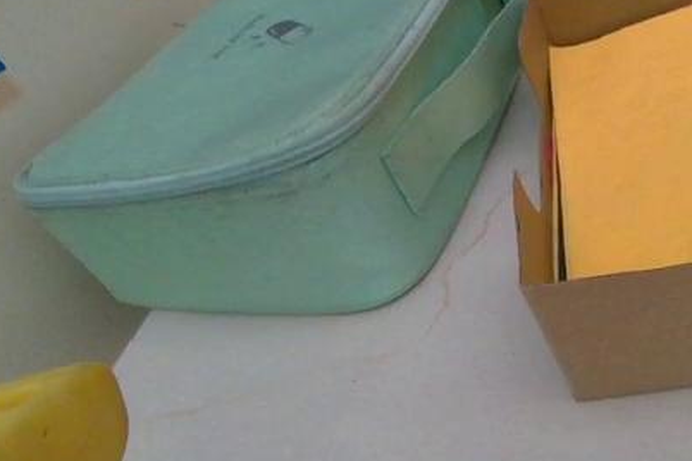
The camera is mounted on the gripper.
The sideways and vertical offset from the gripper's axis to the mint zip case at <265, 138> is 74 mm to the left and 41 mm down.
